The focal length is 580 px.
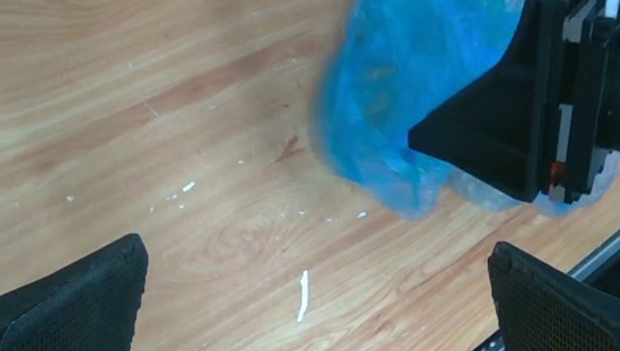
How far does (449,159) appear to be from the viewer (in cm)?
30.3

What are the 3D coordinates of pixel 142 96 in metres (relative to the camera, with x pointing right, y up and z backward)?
(-0.105, 0.049, -0.363)

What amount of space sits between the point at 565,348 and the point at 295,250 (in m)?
0.299

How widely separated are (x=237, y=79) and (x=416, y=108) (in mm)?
122

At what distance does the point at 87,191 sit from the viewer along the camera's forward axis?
345 mm

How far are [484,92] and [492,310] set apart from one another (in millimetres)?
245

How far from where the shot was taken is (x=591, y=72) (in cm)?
22.2

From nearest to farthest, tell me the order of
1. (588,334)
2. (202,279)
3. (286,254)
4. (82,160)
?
(588,334), (82,160), (202,279), (286,254)

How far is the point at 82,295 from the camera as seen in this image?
4.46 inches

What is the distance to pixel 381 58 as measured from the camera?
366 millimetres

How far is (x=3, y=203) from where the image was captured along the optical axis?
0.326 m

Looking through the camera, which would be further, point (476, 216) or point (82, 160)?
point (476, 216)

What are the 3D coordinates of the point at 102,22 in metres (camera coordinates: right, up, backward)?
(-0.129, 0.095, -0.357)

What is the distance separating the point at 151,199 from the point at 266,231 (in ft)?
0.257

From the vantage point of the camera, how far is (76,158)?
1.129 feet

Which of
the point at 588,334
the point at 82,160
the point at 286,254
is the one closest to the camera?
the point at 588,334

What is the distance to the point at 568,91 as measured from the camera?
23.6 centimetres

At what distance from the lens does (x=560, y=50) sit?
227mm

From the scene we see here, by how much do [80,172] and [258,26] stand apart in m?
0.153

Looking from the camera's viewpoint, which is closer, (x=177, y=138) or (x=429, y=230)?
(x=177, y=138)

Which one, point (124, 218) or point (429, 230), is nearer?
point (124, 218)

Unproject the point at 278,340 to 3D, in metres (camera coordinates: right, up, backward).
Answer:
(-0.021, -0.110, -0.384)

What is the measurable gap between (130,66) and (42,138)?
0.069m
